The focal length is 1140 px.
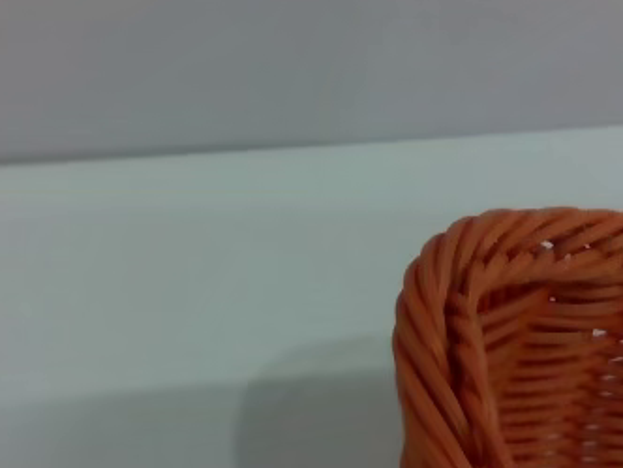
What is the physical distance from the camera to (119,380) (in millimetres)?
351

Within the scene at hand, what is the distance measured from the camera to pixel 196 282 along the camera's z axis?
0.379m

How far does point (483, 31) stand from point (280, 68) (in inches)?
2.62

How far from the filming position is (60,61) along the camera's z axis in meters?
0.366

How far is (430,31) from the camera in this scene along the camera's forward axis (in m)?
0.378

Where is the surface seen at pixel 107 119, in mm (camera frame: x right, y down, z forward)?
(-70, -39, 392)

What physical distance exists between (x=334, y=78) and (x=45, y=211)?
0.108 m

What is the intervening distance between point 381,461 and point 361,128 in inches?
4.96

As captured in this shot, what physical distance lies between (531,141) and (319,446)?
15.1cm

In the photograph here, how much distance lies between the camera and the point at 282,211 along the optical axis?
403 mm

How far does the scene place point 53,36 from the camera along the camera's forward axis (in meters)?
0.356

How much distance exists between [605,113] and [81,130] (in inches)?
7.48

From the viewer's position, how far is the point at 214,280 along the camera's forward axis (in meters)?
0.381

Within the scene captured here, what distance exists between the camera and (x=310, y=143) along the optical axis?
1.369 feet

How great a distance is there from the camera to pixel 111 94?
382 millimetres

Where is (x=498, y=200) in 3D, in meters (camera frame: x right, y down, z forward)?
(0.066, -0.012, 0.415)

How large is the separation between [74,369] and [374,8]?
0.146 meters

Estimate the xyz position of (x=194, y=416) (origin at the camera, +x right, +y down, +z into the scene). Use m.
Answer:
(-0.036, 0.056, 0.347)
